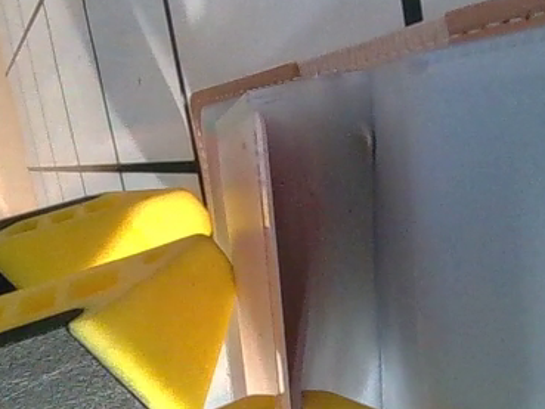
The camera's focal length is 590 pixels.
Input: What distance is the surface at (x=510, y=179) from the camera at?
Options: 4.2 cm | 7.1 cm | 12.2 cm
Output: 7.1 cm
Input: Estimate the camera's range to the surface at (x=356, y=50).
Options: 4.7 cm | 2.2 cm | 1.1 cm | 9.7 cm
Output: 9.7 cm
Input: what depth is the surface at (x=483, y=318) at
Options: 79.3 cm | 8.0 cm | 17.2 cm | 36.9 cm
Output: 8.0 cm
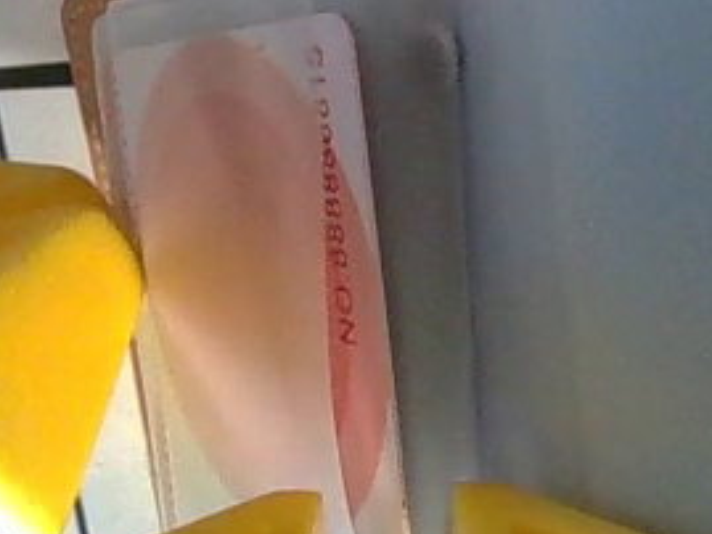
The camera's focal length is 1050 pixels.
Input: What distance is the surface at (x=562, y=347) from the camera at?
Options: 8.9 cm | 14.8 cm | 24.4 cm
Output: 8.9 cm
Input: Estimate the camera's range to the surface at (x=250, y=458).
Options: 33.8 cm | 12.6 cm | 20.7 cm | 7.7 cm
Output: 12.6 cm
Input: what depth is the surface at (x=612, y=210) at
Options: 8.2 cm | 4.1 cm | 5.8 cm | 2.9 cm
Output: 8.2 cm
